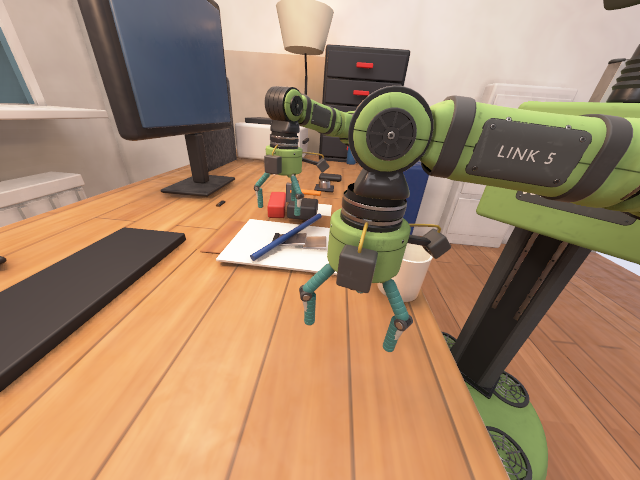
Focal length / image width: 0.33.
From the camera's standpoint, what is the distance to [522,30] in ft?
5.446

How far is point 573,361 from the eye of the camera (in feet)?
4.086

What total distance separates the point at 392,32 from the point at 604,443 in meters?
2.531

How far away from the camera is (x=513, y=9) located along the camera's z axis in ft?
5.293

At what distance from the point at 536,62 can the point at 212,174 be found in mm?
2431

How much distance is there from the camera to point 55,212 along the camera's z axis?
26.94 inches

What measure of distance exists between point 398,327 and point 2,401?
0.449m

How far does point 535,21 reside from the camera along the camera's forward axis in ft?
5.359

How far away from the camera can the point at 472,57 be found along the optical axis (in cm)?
175.1

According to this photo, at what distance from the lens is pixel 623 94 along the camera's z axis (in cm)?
37.4

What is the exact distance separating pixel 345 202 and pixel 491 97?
223.7 centimetres

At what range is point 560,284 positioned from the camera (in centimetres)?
60.3

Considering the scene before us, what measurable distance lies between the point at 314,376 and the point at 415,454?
13.4cm

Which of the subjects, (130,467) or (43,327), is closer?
(130,467)

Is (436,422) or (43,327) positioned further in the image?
(43,327)

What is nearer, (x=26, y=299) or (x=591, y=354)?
(x=26, y=299)

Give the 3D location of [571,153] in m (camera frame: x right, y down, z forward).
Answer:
(0.184, -0.063, 0.171)

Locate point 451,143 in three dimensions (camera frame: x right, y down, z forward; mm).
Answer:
(100, -74, 178)

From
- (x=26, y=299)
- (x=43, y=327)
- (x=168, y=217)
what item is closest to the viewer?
(x=43, y=327)

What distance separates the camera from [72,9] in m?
1.784

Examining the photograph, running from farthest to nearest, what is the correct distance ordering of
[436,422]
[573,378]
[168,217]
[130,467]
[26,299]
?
[573,378]
[168,217]
[26,299]
[436,422]
[130,467]

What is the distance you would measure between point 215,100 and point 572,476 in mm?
1928

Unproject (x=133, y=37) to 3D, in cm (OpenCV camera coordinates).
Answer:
(-44.3, -48.1, 55.6)
